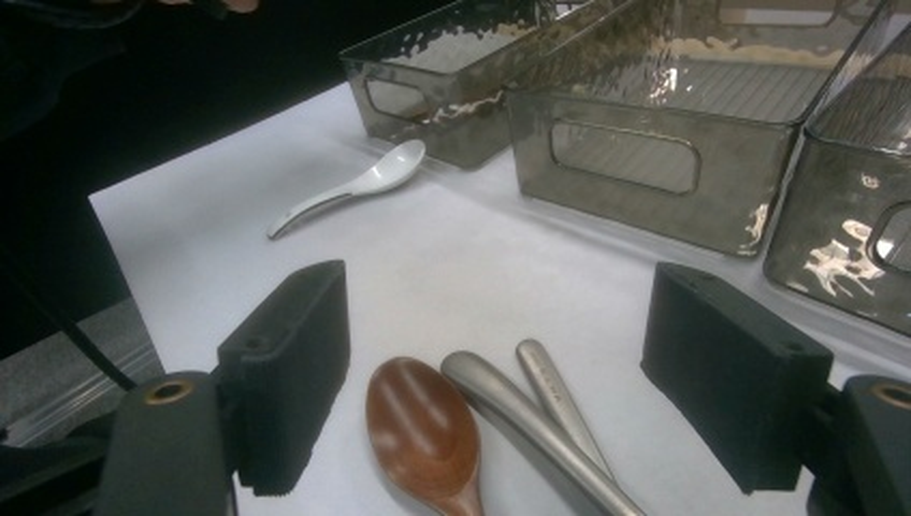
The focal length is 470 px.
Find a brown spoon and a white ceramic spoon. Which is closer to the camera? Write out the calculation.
Brown spoon: pixel (422, 428), depth: about 18.1 cm
White ceramic spoon: pixel (394, 168), depth: about 36.2 cm
Depths: 18.1 < 36.2
Answer: brown spoon
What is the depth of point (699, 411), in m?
0.086
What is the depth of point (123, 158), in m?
1.082
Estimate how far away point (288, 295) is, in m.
0.083
